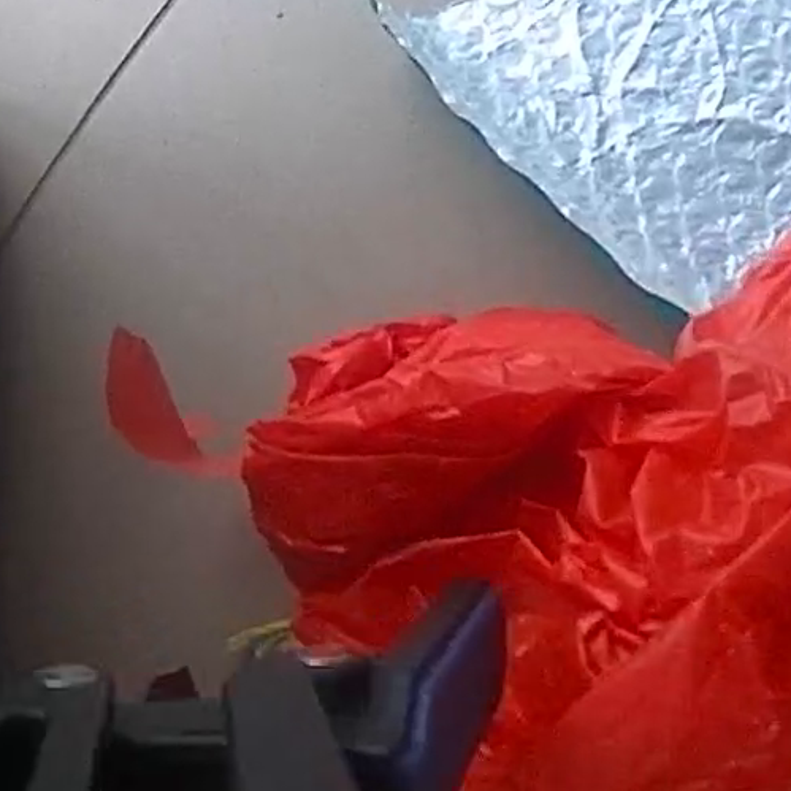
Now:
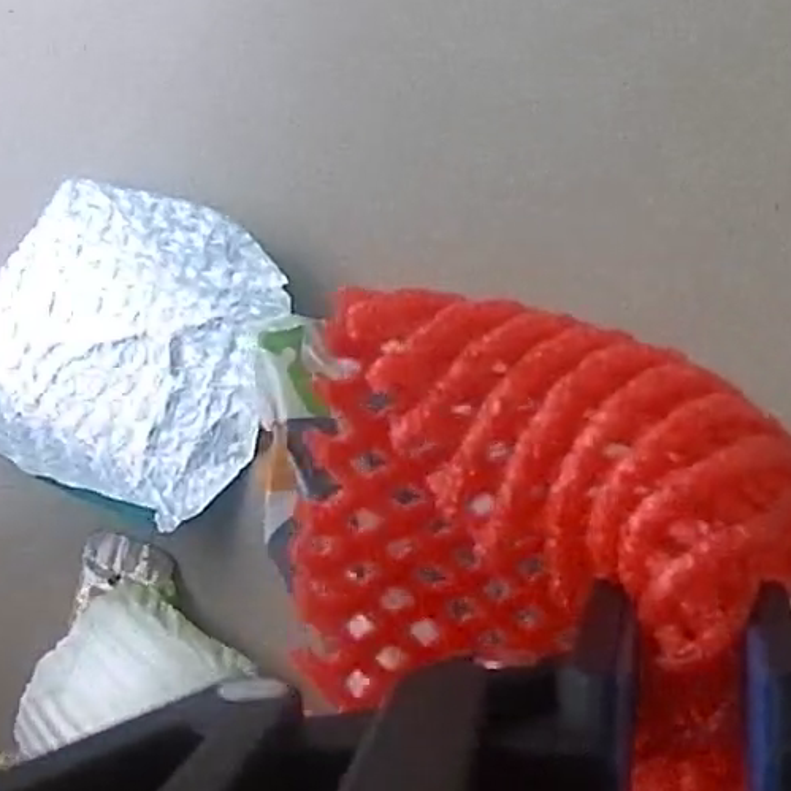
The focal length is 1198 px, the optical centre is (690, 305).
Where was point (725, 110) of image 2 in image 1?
out of view
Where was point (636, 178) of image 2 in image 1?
out of view
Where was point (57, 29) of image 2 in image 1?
out of view
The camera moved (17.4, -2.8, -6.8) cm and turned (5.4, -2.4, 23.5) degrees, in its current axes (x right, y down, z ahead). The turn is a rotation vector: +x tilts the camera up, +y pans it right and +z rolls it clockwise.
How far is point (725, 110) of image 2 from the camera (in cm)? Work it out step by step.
Match in image 1: out of view, so can't triangulate
Estimated depth ≈ 29.7 cm
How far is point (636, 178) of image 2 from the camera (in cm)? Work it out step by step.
Match in image 1: out of view, so can't triangulate
Estimated depth ≈ 29.5 cm
